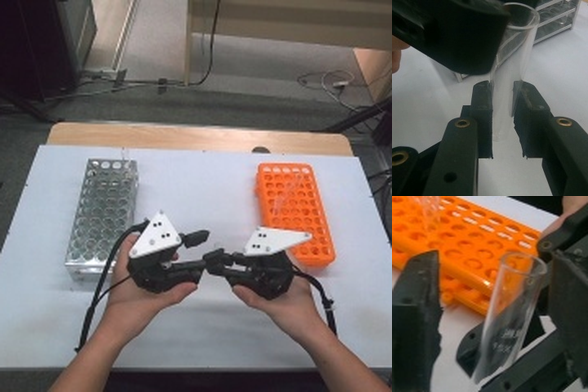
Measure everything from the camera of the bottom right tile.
1. Who is nearer to the camera, the spot at (518,313) or the spot at (423,379)?
A) the spot at (423,379)
B) the spot at (518,313)
A) the spot at (423,379)
2. Who is nearer to the camera, the spot at (502,201) or the spot at (442,386)?
A) the spot at (442,386)
B) the spot at (502,201)
A) the spot at (442,386)
3. Who is nearer to the camera, the spot at (528,239) or the spot at (404,372)?
A) the spot at (528,239)
B) the spot at (404,372)
B) the spot at (404,372)
